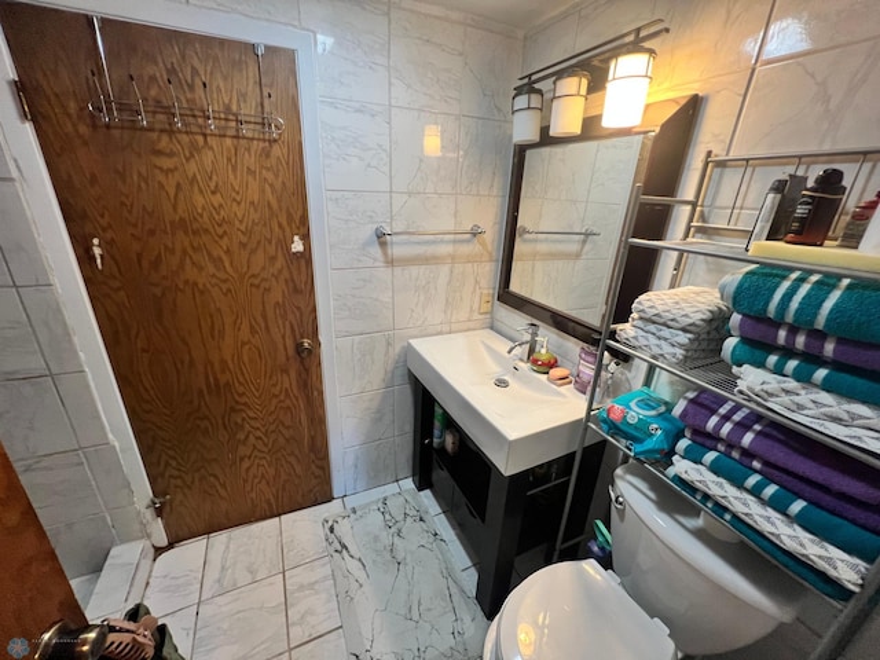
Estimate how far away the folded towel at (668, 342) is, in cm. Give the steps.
Edge pixels: (615, 333), (717, 354)
True size ≈ 24.3 cm
Apparent size = sqrt((717 - 615)^2 + (354 - 333)^2) = 104 px
Focal length ≈ 360 px
Distance = focal length * true size / apparent size = 360 * 24.3 / 104 = 84.1 cm
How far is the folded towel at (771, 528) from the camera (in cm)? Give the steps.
Edge pixels: (671, 465), (863, 580)
True size ≈ 39.0 cm
Apparent size = sqrt((863 - 671)^2 + (580 - 465)^2) = 224 px
Distance = focal length * true size / apparent size = 360 * 39.0 / 224 = 62.7 cm
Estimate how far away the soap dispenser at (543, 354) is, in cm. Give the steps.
Edge pixels: (544, 338), (544, 374)
True size ≈ 14.5 cm
Apparent size = 374 - 338 = 36 px
Distance = focal length * true size / apparent size = 360 * 14.5 / 36 = 145.0 cm
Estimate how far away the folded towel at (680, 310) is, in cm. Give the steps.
Edge pixels: (633, 302), (730, 314)
True size ≈ 22.5 cm
Apparent size = sqrt((730 - 633)^2 + (314 - 302)^2) = 98 px
Distance = focal length * true size / apparent size = 360 * 22.5 / 98 = 82.7 cm
